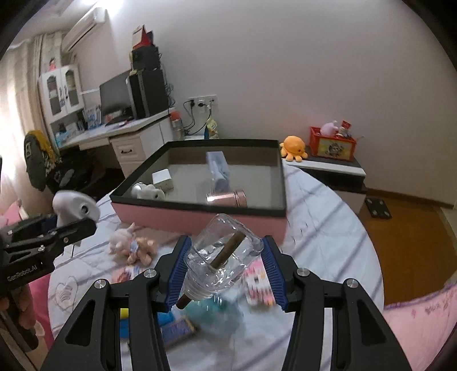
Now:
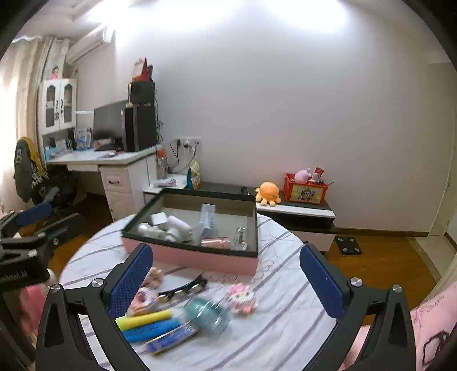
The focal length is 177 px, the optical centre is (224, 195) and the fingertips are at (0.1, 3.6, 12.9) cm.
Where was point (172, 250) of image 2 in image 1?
[171, 213]
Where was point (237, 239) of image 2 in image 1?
[258, 195]
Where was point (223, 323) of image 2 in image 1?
[232, 321]
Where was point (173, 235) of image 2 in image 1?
[176, 195]
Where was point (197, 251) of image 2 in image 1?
[203, 211]
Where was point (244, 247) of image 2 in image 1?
[268, 204]
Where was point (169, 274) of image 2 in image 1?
[167, 245]
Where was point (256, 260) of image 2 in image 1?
[285, 222]
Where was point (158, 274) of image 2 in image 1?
[150, 246]
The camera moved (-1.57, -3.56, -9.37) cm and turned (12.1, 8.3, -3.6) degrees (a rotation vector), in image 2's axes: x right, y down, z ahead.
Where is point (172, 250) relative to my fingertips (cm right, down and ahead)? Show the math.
Match in image 1: (171, 213)
Lens distortion: small
With the camera's turn undone = (171, 213) rotated by (-12.1, -8.3, 3.6) degrees = (136, 250)
Shift in x = 136 - 172 = -36 px
Pixels from centre = 136 - 224 = -88 px
Depth = (focal length · move right - pixels from centre · move ahead) / shift = (177 · (-1.57) - (-88) · (-9.37)) / (-36) = (-277.89 - 824.56) / (-36) = -1102.45 / (-36) = 30.6 cm
Right of the camera ≈ -9.8 cm
Down from the camera ≈ 10.2 cm
From the fingertips = (right, down, depth) - fingertips = (-9.8, 10.2, 30.6) - (0.1, 3.6, 12.9) = (-9.9, 6.6, 17.7) cm
If I closed now, would that point be between the fingertips? no
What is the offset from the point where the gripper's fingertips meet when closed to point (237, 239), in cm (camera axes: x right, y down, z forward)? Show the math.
Match in image 1: (258, 195)
Lens distortion: small
With the camera's turn undone = (258, 195) rotated by (-12.1, -8.3, 3.6) degrees = (231, 234)
Shift in x = 231 - 237 = -6 px, too small to triangulate
Estimated depth ≈ 36.7 cm
Right of the camera ≈ 2.6 cm
Down from the camera ≈ 9.4 cm
From the fingertips = (right, down, depth) - fingertips = (2.6, 9.4, 36.7) - (0.1, 3.6, 12.9) = (2.5, 5.8, 23.8) cm
If I closed now, would that point be between the fingertips? no
